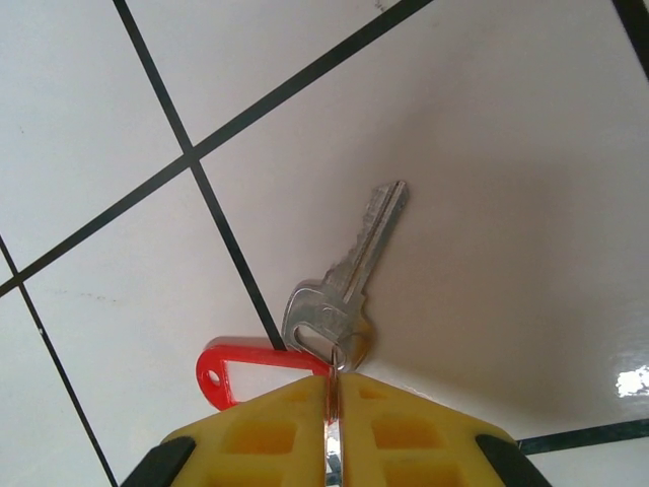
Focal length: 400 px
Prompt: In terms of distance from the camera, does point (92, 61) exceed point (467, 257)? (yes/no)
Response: yes

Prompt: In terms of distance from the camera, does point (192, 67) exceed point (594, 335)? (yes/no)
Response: yes

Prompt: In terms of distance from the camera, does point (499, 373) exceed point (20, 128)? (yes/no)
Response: no

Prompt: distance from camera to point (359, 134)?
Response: approximately 9.2 cm

